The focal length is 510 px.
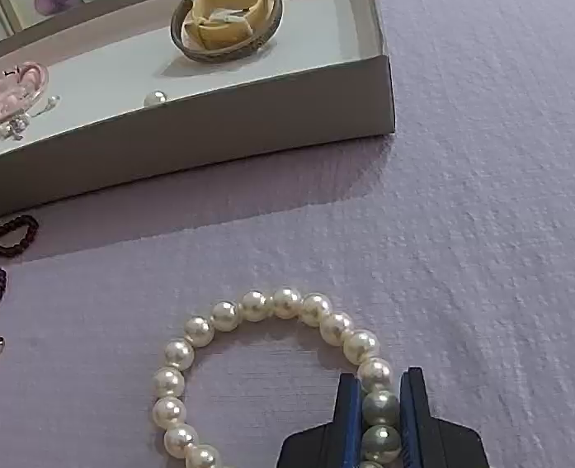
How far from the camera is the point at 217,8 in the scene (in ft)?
1.010

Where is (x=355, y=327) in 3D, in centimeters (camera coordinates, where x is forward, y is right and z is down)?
(14.3, 1.9, 2.7)

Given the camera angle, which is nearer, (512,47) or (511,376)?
(511,376)

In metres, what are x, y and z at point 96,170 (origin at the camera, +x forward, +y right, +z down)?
(0.211, -0.084, -0.028)

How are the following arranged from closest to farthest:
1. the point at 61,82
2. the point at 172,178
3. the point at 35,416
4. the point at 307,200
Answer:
the point at 35,416, the point at 307,200, the point at 172,178, the point at 61,82

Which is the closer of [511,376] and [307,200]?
[511,376]

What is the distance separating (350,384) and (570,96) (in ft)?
0.544

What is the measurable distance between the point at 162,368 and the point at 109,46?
293 mm

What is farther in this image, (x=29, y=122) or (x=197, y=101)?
(x=29, y=122)

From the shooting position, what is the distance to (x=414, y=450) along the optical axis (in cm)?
8.6

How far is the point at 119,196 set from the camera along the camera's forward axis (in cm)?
21.6

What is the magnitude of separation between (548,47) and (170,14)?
26.3 centimetres

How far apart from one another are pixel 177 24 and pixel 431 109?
0.169 meters

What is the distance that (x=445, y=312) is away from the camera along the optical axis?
138mm

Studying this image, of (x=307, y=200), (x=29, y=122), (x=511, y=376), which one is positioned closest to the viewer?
(x=511, y=376)

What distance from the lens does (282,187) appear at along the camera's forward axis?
0.629 feet

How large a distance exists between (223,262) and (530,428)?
0.110 meters

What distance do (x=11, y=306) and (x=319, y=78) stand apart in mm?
152

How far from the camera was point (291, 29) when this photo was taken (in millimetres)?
287

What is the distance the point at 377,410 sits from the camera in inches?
4.67

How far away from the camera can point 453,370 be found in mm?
126

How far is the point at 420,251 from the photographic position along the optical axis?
155 mm

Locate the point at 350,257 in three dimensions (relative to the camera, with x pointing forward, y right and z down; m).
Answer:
(0.161, 0.020, 0.007)
